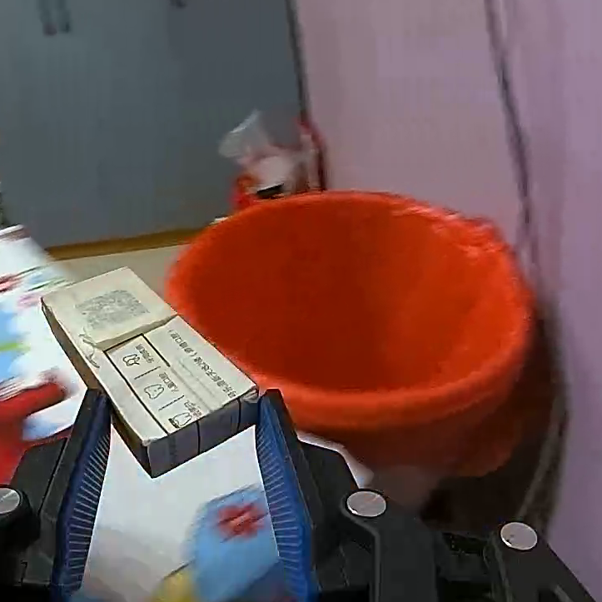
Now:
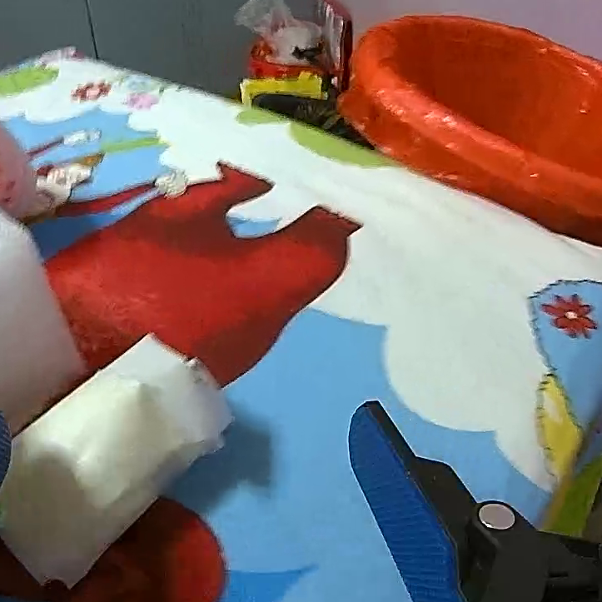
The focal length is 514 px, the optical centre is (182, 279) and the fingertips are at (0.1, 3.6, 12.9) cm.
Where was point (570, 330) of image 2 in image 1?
[230, 532]
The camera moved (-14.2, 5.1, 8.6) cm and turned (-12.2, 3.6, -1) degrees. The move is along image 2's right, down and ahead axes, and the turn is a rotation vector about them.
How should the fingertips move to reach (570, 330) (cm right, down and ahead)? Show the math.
Same point in image 1: (230, 532)
Lens distortion: too large to triangulate
Depth ~ 15.4 cm
Right of the camera ~ 14.8 cm
Down from the camera ~ 2.0 cm
From the fingertips = (right, down, depth) - fingertips = (14.8, 2.0, 15.4) - (0.1, 3.6, 12.9) = (14.7, -1.6, 2.5) cm
Between the fingers? no
